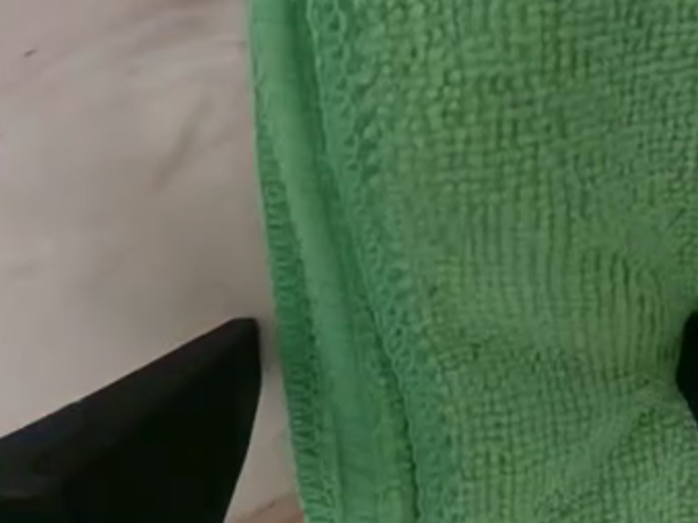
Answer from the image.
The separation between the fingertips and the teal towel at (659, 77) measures 5.0 cm.
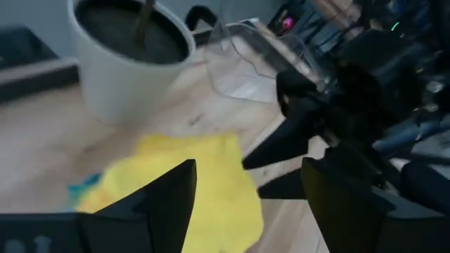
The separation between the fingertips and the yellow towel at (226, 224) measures 15.3 cm.
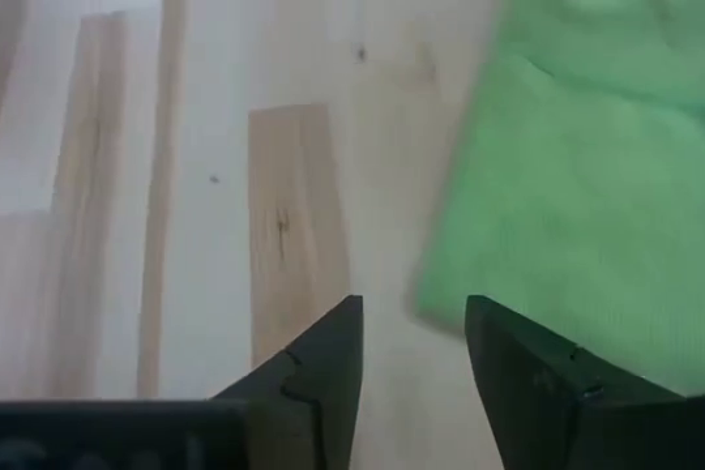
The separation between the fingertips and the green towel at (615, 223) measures 10.5 cm.
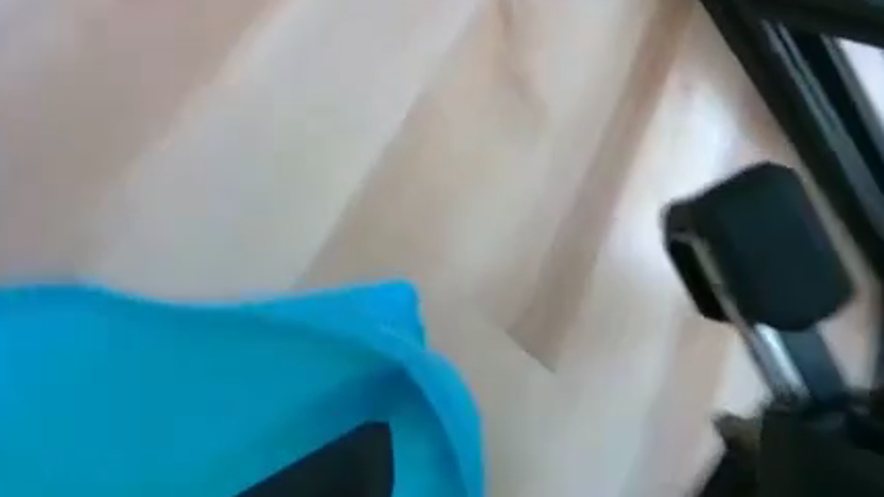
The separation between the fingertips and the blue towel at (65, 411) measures 10.2 cm.
